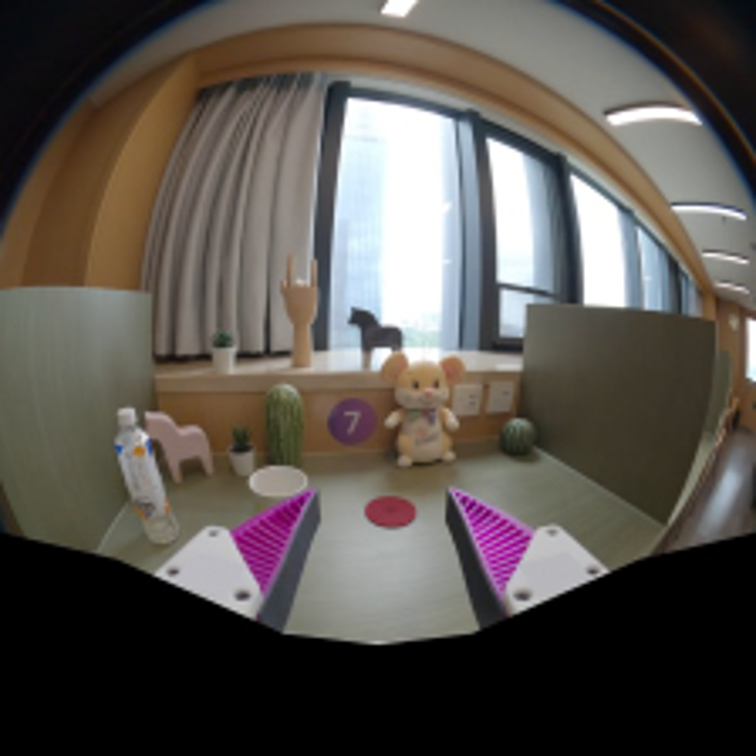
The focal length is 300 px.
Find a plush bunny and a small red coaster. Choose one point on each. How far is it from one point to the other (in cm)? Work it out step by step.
Plush bunny: pixel (420, 393), depth ≈ 62.3 cm
Small red coaster: pixel (386, 511), depth ≈ 48.4 cm
Difference in the image plane ≈ 21.6 cm
Depth difference = 62.3 − 48.4 = 13.9 cm
Distance = √(difference in the image plane² + depth difference²) = √(21.6² + 13.9²) = 25.7 cm
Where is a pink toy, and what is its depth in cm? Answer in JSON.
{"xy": [190, 443], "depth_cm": 50.9}
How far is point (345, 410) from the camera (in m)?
0.695
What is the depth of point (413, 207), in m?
1.238
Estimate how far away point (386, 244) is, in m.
1.231
